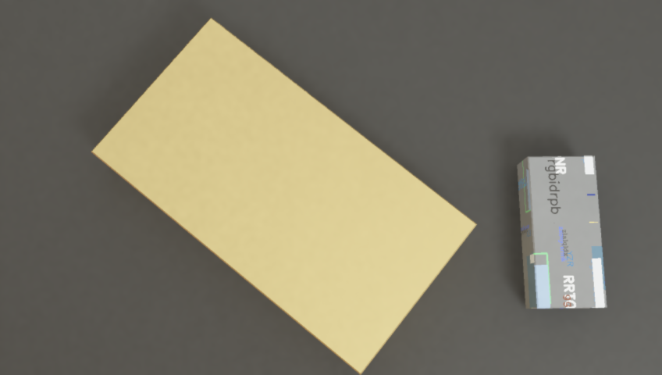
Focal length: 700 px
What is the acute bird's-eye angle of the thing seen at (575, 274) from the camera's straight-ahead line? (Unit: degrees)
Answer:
2
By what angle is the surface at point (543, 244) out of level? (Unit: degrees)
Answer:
0
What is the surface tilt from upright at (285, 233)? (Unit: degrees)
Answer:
90
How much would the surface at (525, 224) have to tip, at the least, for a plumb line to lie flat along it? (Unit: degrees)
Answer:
0
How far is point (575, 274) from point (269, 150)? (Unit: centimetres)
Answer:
22.1
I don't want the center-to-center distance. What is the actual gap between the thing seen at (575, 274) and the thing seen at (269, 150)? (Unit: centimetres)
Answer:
4.0
